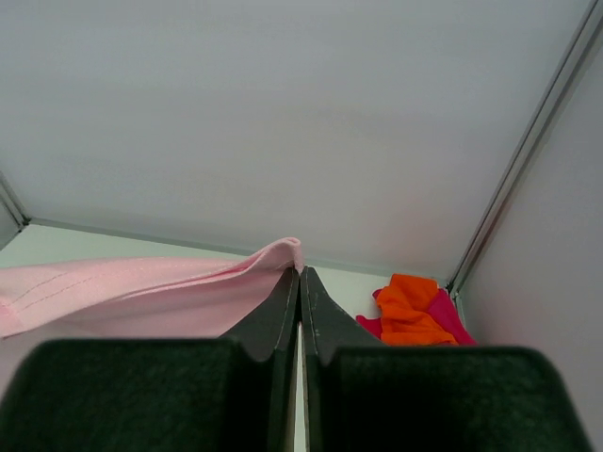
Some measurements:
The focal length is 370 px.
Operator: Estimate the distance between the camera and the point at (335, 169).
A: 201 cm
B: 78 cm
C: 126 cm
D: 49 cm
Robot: B: 78 cm
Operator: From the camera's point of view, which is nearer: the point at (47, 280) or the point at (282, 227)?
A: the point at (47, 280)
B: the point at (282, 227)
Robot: A: the point at (47, 280)
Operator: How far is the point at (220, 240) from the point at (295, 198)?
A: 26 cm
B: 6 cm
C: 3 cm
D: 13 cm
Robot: A: 26 cm
